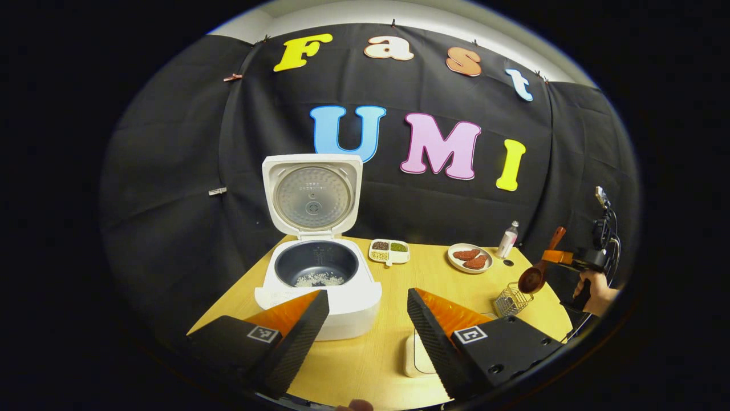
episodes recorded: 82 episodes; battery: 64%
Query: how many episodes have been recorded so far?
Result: 82 episodes have been recorded so far.
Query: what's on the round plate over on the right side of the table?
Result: some reddish-brown pieces of food
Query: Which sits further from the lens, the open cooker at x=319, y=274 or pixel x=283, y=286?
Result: open cooker at x=319, y=274
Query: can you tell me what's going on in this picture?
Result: a fisheye view from a gripper shows a wooden table with an open white rice cooker and some food on it, in front of a black curtain with colorful letters.
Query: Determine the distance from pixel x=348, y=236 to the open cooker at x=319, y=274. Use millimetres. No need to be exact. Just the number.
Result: 377
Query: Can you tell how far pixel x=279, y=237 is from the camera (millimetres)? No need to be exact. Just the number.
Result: 860
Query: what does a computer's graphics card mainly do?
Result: it mainly handles the work of drawing images and video for the screen.
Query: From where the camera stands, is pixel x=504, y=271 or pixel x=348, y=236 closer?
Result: pixel x=504, y=271
